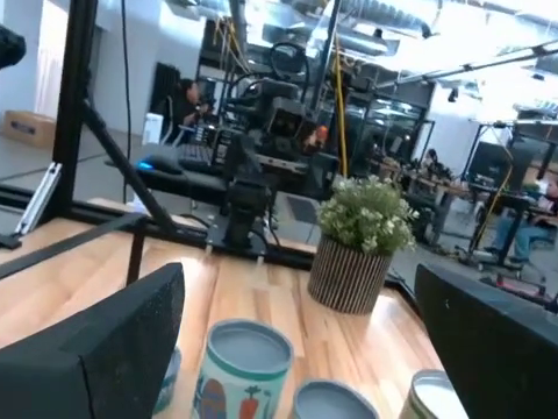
Estimate depth: point (544, 134). Round it. Answer: ~4.6 m.
Which is nearest the camera out of point (544, 139) and point (544, 324)? Answer: Point (544, 324).
Point (402, 233) and point (498, 140): which of them is farther from the lens? Answer: Point (498, 140).
What's the distance from my viewpoint to point (541, 100)? Round it. Answer: ~4.6 m.
What depth does the camera see point (396, 157) at? Round it. Answer: ~4.8 m.
